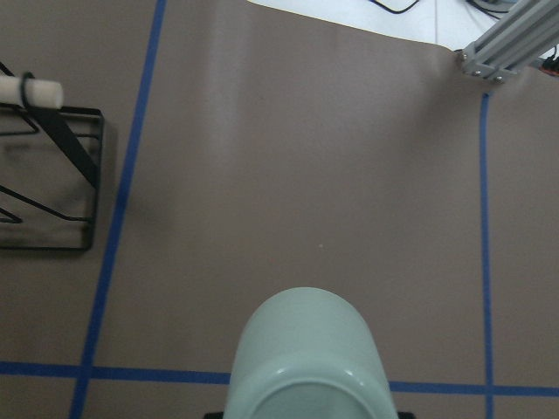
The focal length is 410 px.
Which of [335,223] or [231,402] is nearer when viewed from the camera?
[231,402]

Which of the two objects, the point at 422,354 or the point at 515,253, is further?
the point at 515,253

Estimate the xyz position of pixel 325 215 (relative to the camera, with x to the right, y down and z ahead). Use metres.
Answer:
(0.048, 0.004, 0.426)

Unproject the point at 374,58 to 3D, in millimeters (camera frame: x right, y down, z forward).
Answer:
(113, -181, 482)

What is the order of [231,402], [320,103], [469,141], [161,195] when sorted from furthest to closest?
1. [469,141]
2. [320,103]
3. [161,195]
4. [231,402]

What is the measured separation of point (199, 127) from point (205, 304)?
0.177 metres

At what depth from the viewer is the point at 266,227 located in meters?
0.408

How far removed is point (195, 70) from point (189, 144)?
83 millimetres

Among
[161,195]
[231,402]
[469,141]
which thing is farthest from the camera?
[469,141]

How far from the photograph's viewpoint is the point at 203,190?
15.75 inches

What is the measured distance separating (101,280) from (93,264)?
16 mm

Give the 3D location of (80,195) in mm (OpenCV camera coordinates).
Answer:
(-182, -15, 372)

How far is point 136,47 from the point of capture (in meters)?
0.415

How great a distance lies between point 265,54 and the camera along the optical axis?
1.472 ft

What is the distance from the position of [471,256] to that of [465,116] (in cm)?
17.1

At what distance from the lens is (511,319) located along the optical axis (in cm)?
45.3

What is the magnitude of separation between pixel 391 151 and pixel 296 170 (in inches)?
4.60

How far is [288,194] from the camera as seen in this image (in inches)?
16.58

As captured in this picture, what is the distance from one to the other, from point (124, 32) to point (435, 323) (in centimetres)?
44.3

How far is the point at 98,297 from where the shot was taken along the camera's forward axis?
0.357 m

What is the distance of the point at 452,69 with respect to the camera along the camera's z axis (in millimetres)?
505

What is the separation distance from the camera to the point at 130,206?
0.380 meters

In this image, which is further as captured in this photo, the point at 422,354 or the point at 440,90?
the point at 440,90
